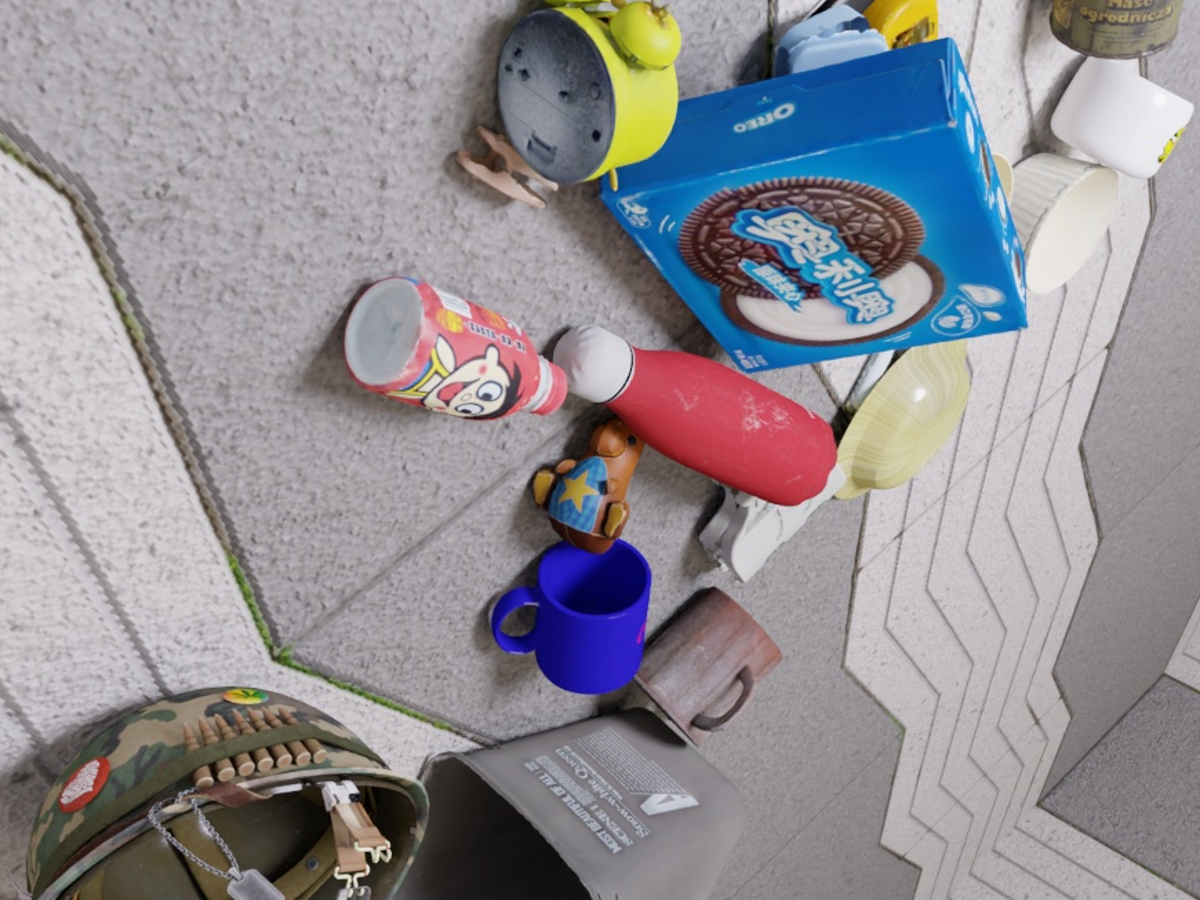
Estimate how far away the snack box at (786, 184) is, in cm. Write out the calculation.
Edge pixels: (618, 225), (986, 138)
Physical size ≈ 22.3 cm
Size in the image = sqrt((986 - 618)^2 + (225 - 138)^2) = 378 px
Focal length ≈ 1270 px
Distance = focal length * physical size / size in the image = 1270 * 22.3 / 378 = 74.9 cm
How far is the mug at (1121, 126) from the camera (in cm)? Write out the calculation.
Edge pixels: (1069, 83), (1174, 146)
Physical size ≈ 9.7 cm
Size in the image = sqrt((1174 - 1069)^2 + (146 - 83)^2) = 122 px
Distance = focal length * physical size / size in the image = 1270 * 9.7 / 122 = 101.0 cm
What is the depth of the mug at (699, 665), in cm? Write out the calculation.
Edge pixels: (659, 712), (754, 618)
Physical size ≈ 11.0 cm
Size in the image = sqrt((754 - 659)^2 + (712 - 618)^2) = 134 px
Distance = focal length * physical size / size in the image = 1270 * 11.0 / 134 = 104.3 cm
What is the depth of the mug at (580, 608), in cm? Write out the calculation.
Edge pixels: (489, 618), (647, 618)
Physical size ≈ 11.2 cm
Size in the image = 647 - 489 = 158 px
Distance = focal length * physical size / size in the image = 1270 * 11.2 / 158 = 90.0 cm
